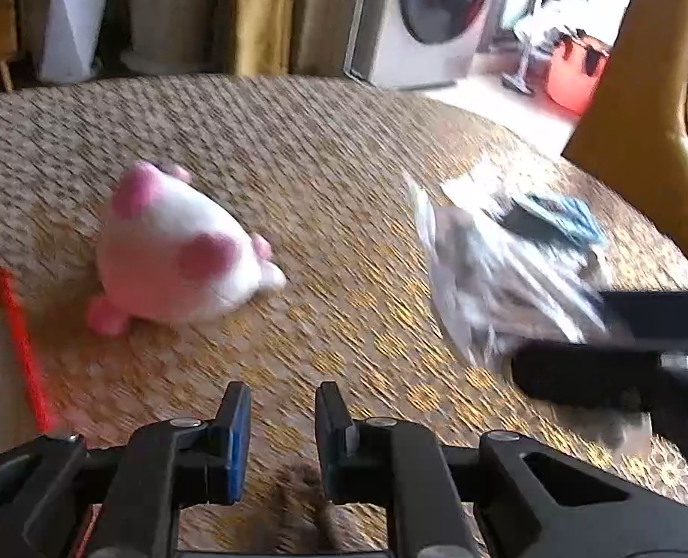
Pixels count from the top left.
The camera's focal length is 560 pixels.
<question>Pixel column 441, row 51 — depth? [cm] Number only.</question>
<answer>199.8</answer>
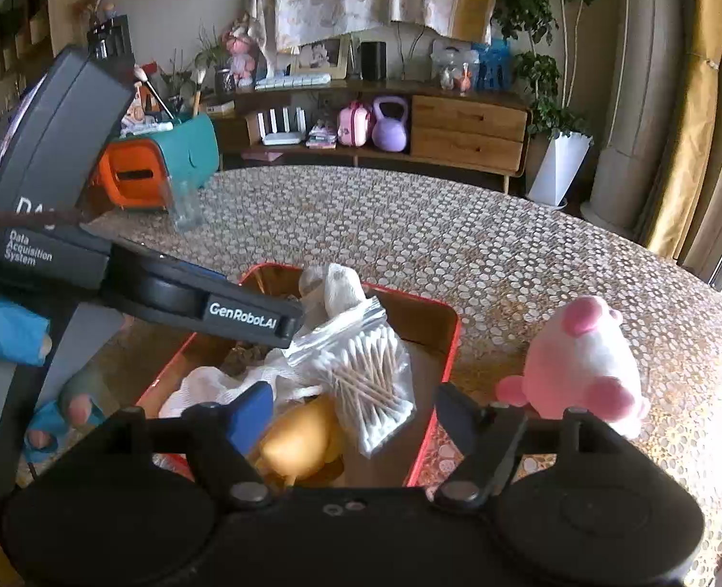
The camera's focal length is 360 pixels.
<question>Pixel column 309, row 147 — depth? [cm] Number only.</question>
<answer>162.3</answer>
